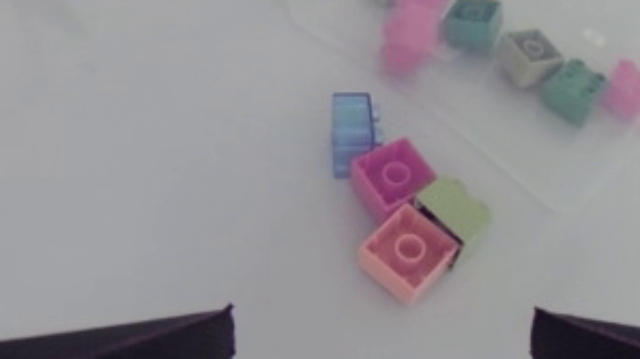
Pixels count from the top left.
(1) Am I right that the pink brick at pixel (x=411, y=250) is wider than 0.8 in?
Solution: Yes.
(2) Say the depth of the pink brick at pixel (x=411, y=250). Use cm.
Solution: 21.7
